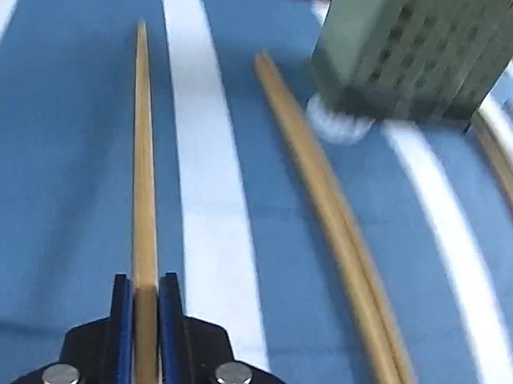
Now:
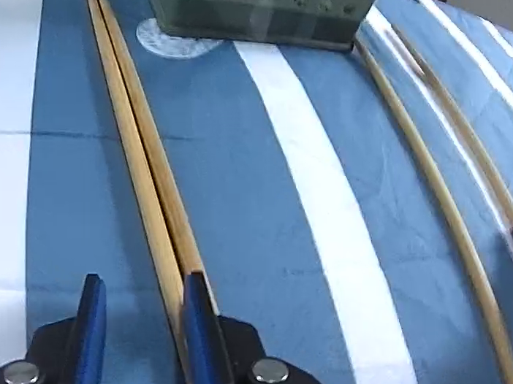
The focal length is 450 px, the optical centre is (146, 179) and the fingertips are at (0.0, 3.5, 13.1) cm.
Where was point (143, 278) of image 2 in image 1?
[349, 341]
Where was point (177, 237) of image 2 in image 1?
[381, 308]
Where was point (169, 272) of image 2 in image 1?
[372, 336]
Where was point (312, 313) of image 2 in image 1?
[459, 364]
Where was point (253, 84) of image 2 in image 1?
[407, 164]
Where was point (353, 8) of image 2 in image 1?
[476, 92]
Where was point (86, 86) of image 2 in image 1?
[280, 165]
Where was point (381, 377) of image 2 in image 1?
out of view
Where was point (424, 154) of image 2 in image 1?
out of view
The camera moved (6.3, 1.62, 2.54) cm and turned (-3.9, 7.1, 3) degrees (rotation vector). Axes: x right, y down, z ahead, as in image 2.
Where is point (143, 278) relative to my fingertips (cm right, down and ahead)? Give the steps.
Match in image 1: (349, 341)
Lens distortion: too large to triangulate
Depth by eye ≈ 13.8 cm
Right of the camera = (x − centre x) × depth ÷ focal length = (143 − 146) × 13.8 ÷ 450 = -0.1 cm
Down from the camera = (y − centre y) × depth ÷ focal length = (278 − 179) × 13.8 ÷ 450 = 3.0 cm
Offset = (right, down, depth) − fingertips = (-0.1, 3.0, 13.8) − (0.0, 3.5, 13.1) = (-0.1, -0.5, 0.7) cm
Between the fingers? maybe
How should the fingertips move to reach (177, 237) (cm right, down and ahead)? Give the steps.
Match in image 1: (381, 308)
Lens distortion: too large to triangulate
Depth by eye ≈ 14.5 cm
Right of the camera = (x − centre x) × depth ÷ focal length = (177 − 146) × 14.5 ÷ 450 = 1.0 cm
Down from the camera = (y − centre y) × depth ÷ focal length = (237 − 179) × 14.5 ÷ 450 = 1.9 cm
Offset = (right, down, depth) − fingertips = (1.0, 1.9, 14.5) − (0.0, 3.5, 13.1) = (1.0, -1.6, 1.4) cm
Between the fingers? no
